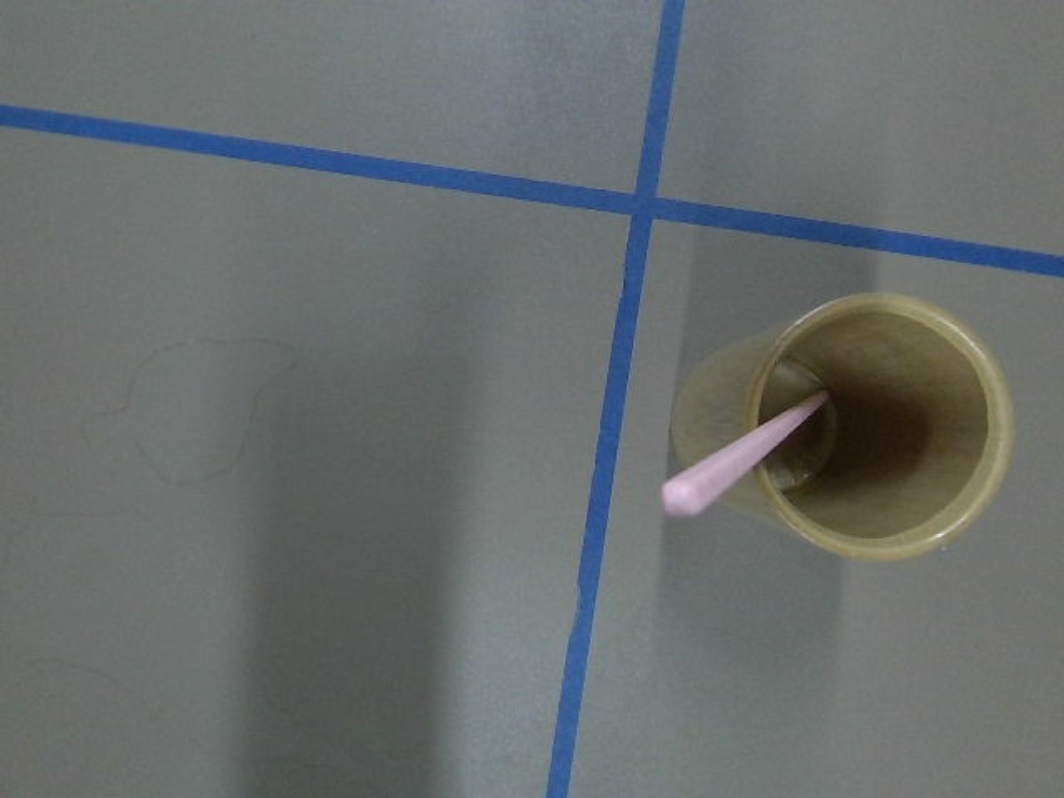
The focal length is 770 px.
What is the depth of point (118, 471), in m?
0.363
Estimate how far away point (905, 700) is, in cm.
35.9
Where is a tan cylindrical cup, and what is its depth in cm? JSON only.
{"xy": [895, 466], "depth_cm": 28.8}
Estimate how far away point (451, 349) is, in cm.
36.4
